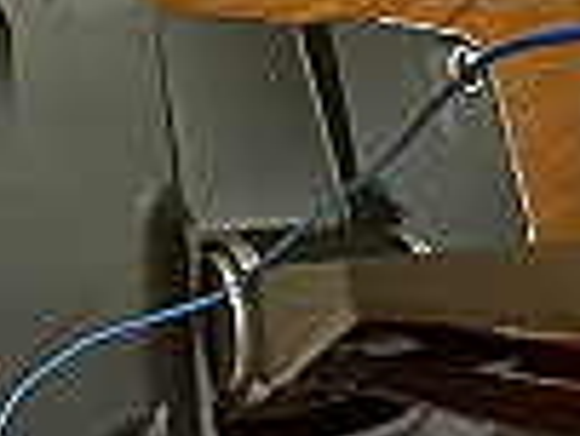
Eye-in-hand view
[request] Depth of the surface at [416, 2] from the viewer? In cm, please. Reply in plain English.
[reply] 99.9 cm or so.
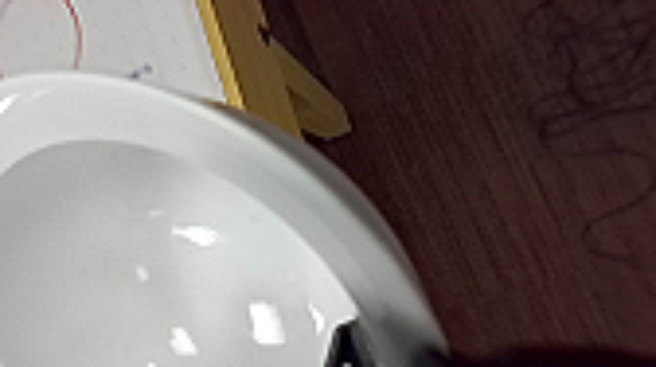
[request] Depth of the glossy white bowl seen at [146, 244] from the viewer? In cm, please. Reply in plain English.
[reply] 15.6 cm or so.
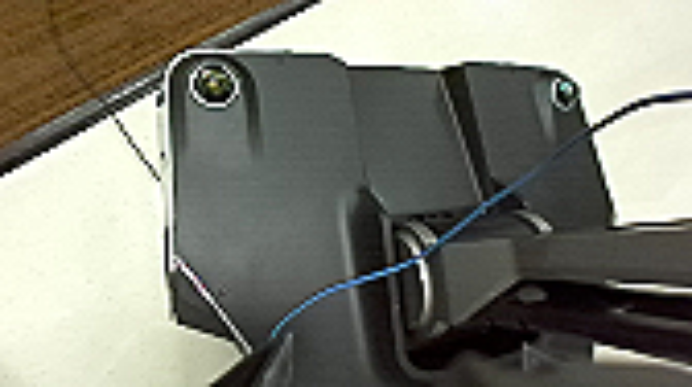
[request] Depth of the pale floor seen at [63, 290] from the viewer? In cm, please. Reply in plain English.
[reply] 61.0 cm or so.
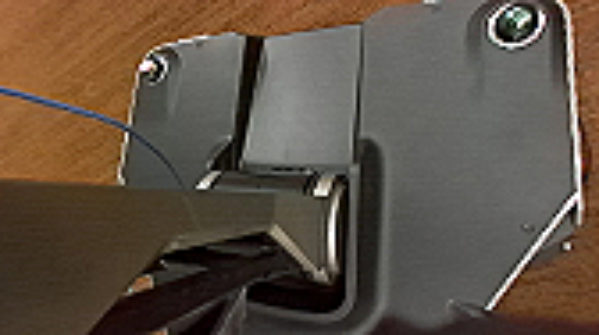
[request] Depth of the surface at [51, 258] from the viewer? In cm, please. Reply in plain English.
[reply] 11.1 cm or so.
